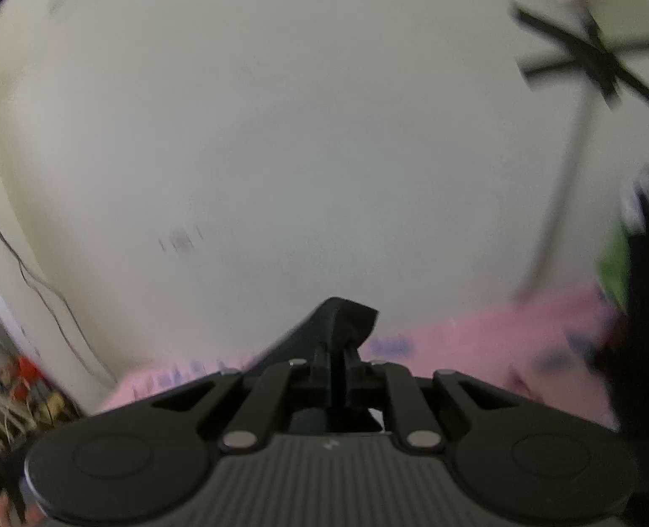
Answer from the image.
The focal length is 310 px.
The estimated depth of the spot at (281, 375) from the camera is 8.8 centimetres.
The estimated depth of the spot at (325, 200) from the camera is 31.9 centimetres.
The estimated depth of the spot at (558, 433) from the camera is 4.7 centimetres.
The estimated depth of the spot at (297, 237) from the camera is 35.0 centimetres.
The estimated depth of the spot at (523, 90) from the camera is 20.9 centimetres.
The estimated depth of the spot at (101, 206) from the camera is 41.2 centimetres.
